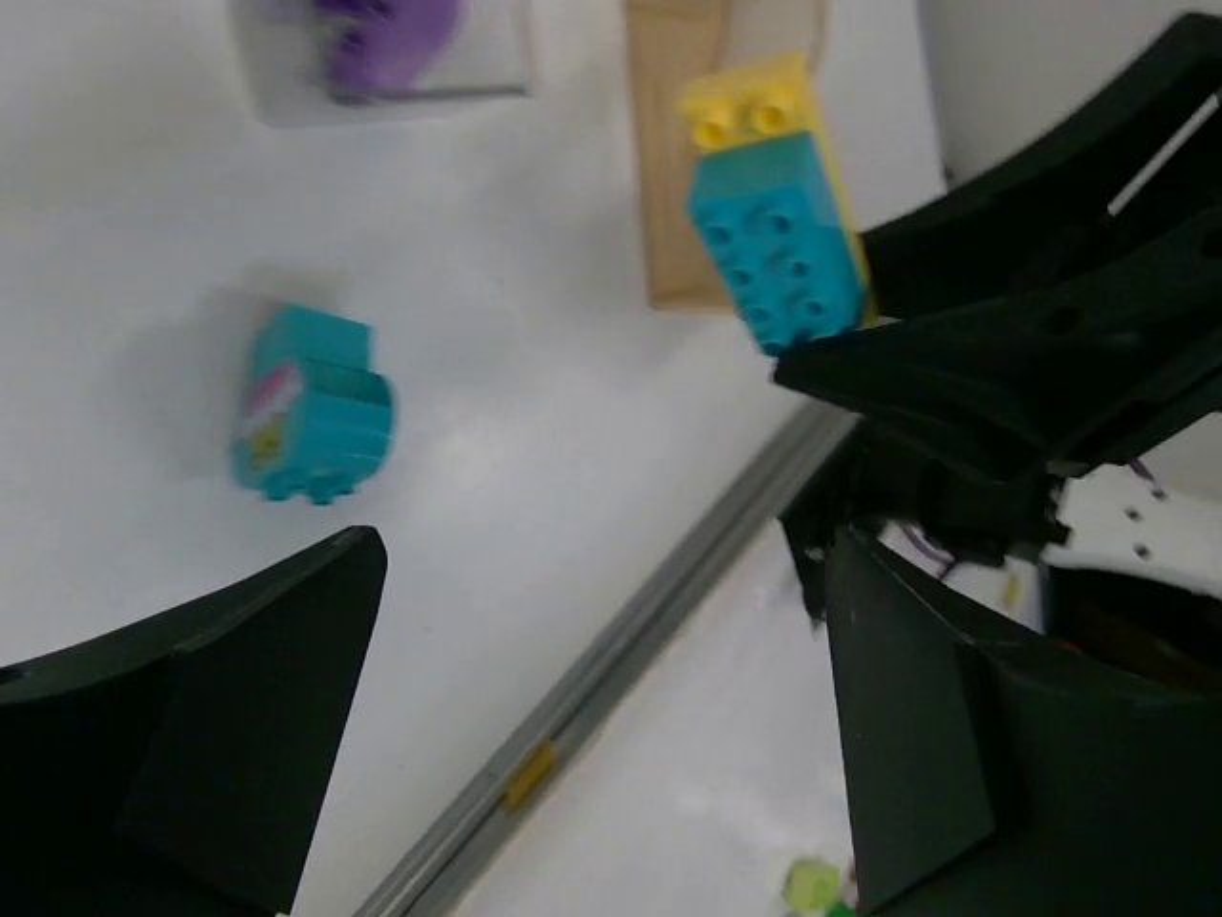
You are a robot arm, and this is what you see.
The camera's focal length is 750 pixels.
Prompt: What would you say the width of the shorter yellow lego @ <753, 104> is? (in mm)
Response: approximately 17 millimetres

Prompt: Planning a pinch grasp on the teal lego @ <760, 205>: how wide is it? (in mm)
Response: approximately 34 millimetres

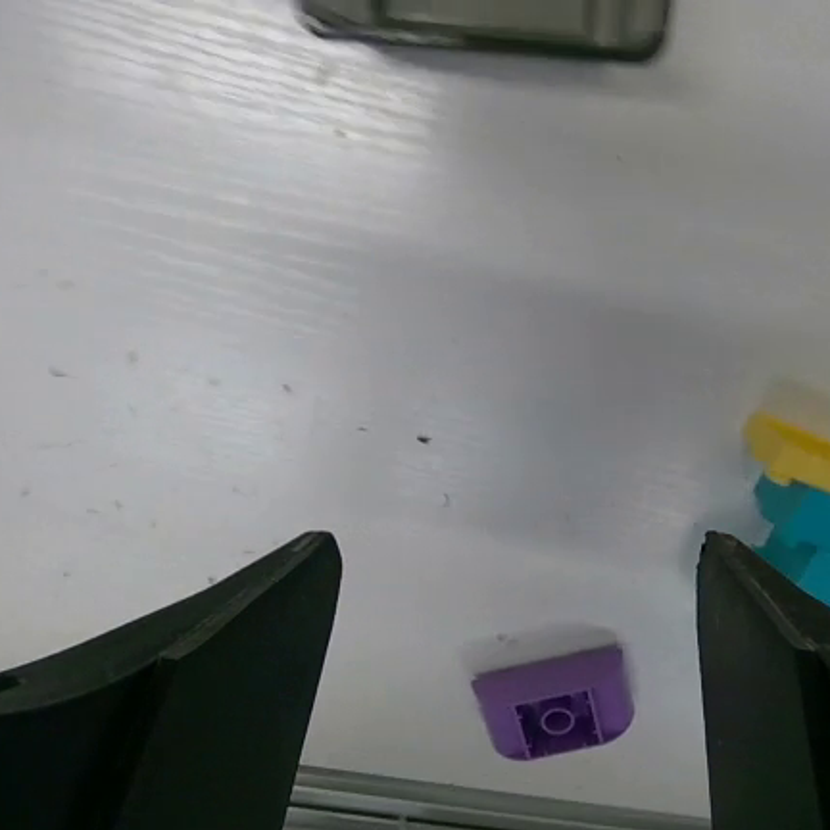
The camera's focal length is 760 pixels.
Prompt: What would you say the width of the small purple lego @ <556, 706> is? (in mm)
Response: approximately 37 millimetres

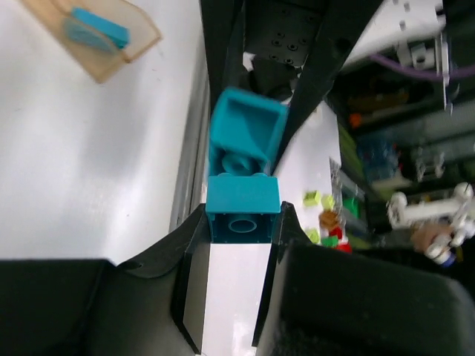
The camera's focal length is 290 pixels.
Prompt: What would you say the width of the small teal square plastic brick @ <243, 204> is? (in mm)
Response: approximately 33 millimetres

